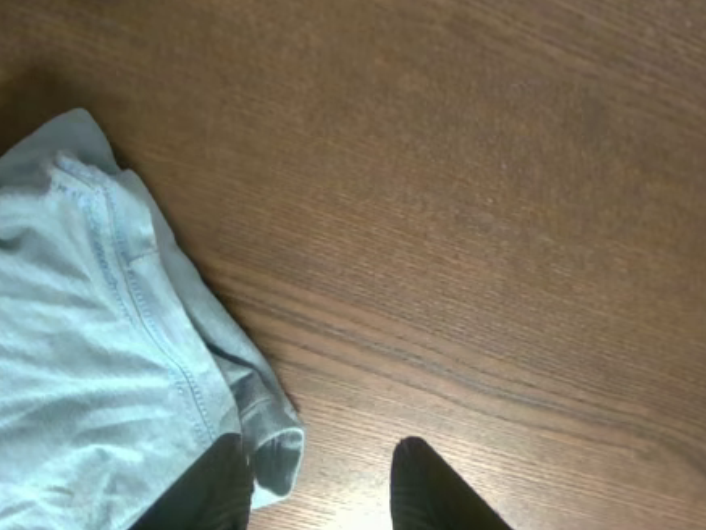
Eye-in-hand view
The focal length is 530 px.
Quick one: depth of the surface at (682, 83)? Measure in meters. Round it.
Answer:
0.28 m
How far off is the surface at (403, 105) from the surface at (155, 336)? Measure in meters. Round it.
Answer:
0.15 m
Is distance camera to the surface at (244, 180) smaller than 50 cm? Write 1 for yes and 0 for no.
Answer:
1
